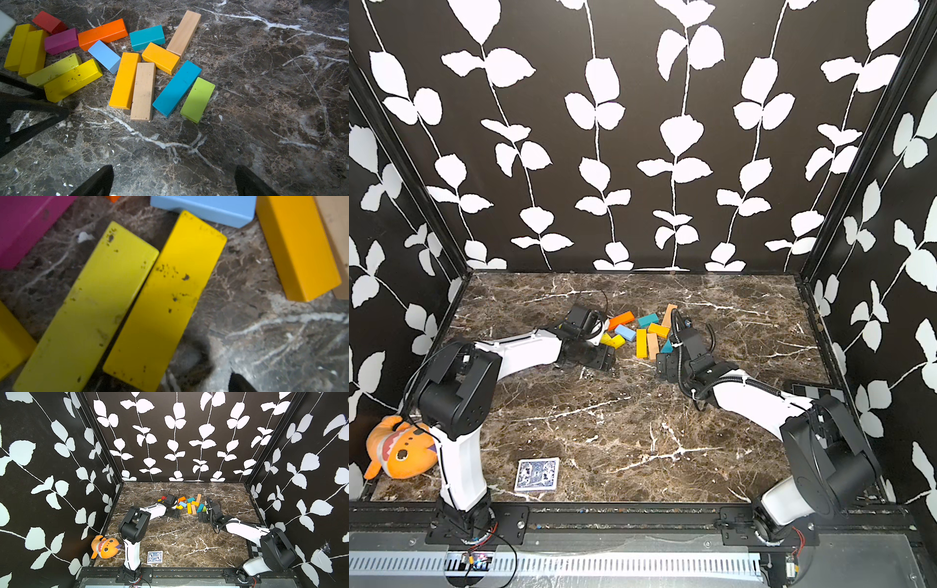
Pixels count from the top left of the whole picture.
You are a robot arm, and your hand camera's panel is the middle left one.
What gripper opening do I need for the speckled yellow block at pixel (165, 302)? About 0.030 m.
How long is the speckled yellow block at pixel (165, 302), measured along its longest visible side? About 0.090 m.
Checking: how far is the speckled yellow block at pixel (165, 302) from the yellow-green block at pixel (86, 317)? About 0.040 m.
